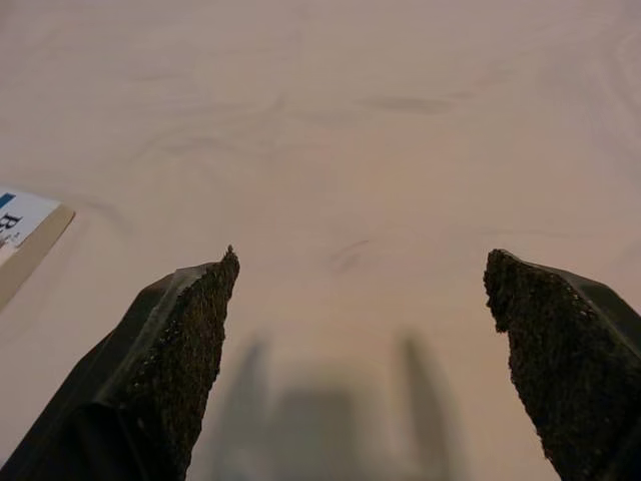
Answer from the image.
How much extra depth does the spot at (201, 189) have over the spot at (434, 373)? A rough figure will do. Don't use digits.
seven centimetres
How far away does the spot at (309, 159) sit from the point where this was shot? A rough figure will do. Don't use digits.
twenty-four centimetres
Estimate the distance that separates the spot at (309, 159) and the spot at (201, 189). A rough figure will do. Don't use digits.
seven centimetres
